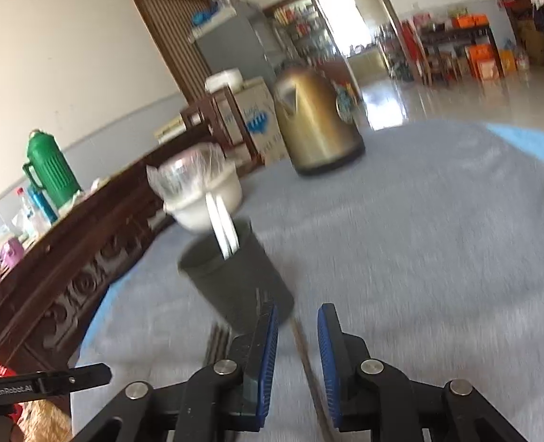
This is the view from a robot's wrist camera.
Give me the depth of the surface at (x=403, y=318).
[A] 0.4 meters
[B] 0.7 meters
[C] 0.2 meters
C

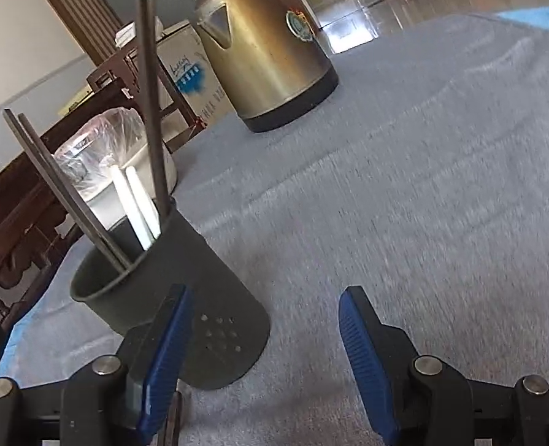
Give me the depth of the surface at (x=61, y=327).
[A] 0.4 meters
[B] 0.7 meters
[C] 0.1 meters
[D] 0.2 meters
A

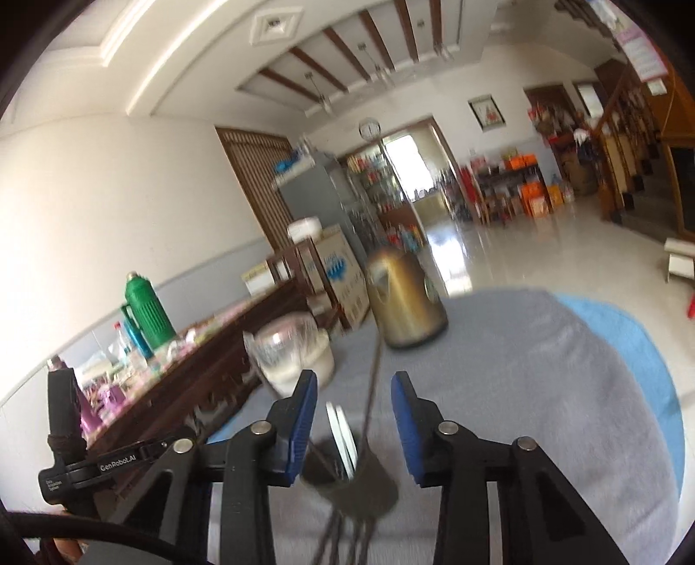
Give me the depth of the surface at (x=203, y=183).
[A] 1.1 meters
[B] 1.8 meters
B

